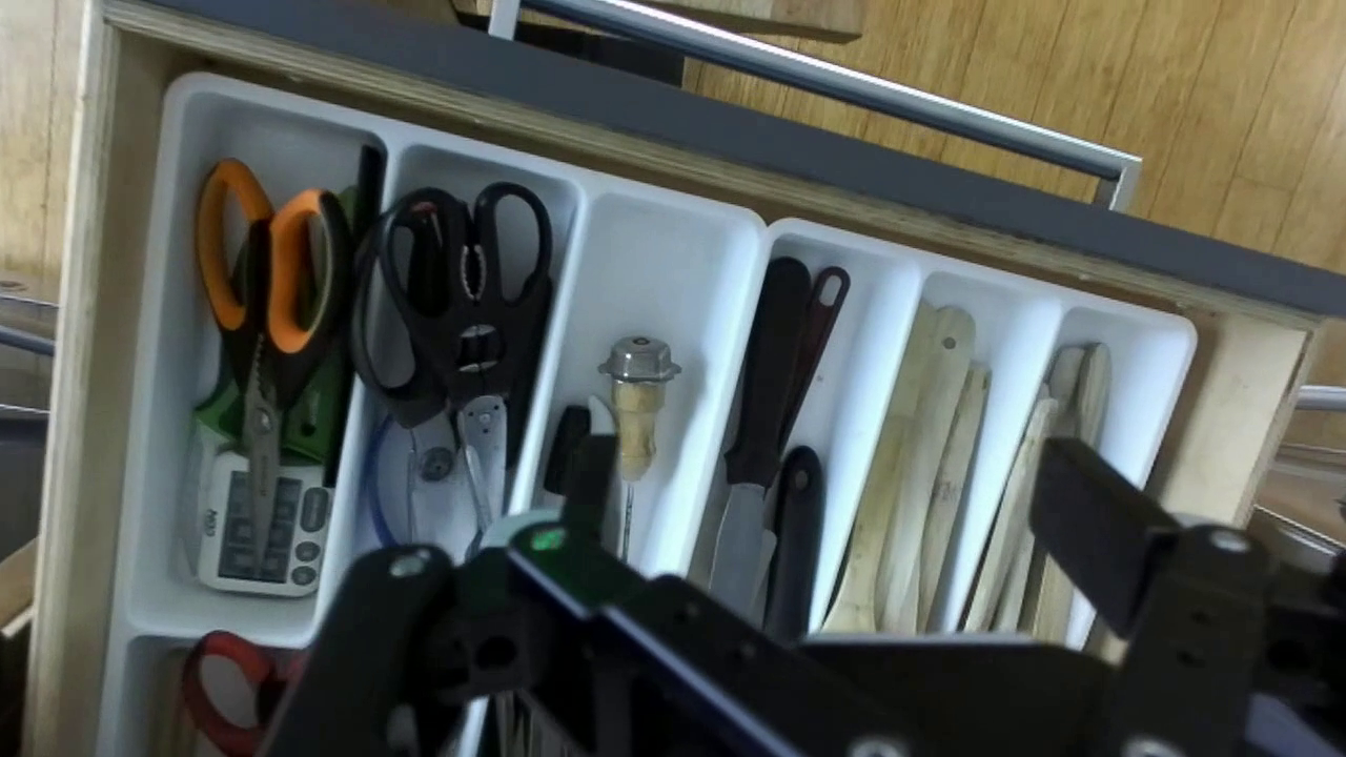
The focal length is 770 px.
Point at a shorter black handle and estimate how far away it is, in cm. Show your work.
Location: (782, 303)
Endpoints: (747, 482), (789, 257)
Size in pixels = sqrt((789 - 747)^2 + (482 - 257)^2) = 229 px
Real size ≈ 13.3 cm
Depth = focal length * real size / size in pixels = 770 * 13.3 / 229 = 44.7 cm
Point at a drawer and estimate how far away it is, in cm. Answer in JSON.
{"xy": [694, 190], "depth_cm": 40.6}
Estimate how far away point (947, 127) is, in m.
0.382
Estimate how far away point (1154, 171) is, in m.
1.370
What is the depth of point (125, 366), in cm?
35.4
